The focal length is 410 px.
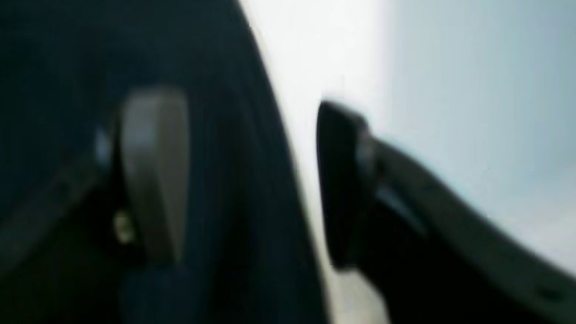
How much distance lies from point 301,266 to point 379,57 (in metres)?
0.10

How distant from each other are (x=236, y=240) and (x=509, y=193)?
13.0cm

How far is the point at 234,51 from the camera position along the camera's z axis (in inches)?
6.48

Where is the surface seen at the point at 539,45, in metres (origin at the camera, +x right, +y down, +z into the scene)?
(0.123, -0.057, 0.210)

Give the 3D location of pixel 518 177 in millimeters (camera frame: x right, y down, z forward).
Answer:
(106, 7, 200)

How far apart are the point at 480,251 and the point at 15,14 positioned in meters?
0.18

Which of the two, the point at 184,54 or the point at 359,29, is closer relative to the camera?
the point at 184,54

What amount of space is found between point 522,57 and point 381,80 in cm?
7.2

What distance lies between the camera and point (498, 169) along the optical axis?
0.20m

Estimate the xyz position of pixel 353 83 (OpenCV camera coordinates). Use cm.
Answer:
(3.0, -3.6, 19.3)

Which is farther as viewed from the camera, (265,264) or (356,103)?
(356,103)

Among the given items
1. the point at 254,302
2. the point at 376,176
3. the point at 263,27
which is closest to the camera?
the point at 376,176

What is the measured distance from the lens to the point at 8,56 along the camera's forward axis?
14.7 cm

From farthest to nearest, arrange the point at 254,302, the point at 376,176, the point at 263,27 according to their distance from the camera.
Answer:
1. the point at 263,27
2. the point at 254,302
3. the point at 376,176

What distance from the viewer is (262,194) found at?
15.9cm

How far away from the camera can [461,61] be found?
0.20m

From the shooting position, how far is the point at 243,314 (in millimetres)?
154

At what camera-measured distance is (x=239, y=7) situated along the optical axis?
184 millimetres

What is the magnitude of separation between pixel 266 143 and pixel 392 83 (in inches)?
2.87

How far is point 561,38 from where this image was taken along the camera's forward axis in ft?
0.70

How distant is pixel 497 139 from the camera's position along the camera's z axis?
0.20m

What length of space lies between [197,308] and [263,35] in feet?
0.40

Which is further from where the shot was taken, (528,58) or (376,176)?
(528,58)
